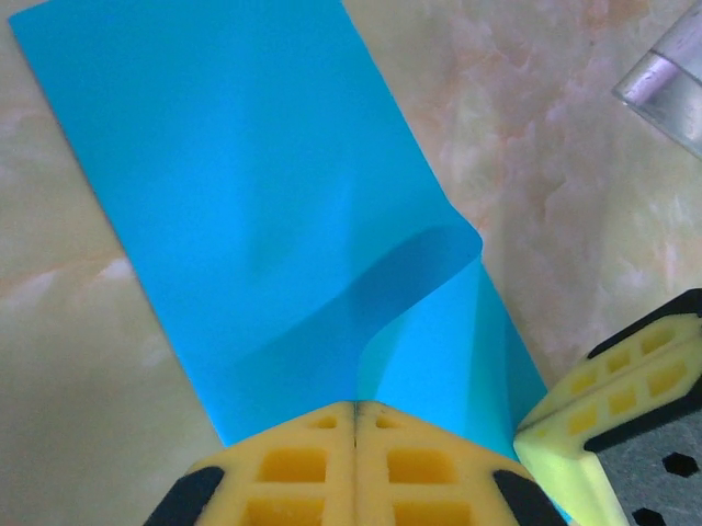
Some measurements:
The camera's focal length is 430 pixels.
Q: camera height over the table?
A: 113 mm
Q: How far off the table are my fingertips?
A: 23 mm
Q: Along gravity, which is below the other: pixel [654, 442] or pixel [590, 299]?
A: pixel [590, 299]
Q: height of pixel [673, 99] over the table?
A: 76 mm
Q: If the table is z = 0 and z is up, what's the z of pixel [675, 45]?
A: 80 mm
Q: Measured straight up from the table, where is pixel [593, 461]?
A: 39 mm
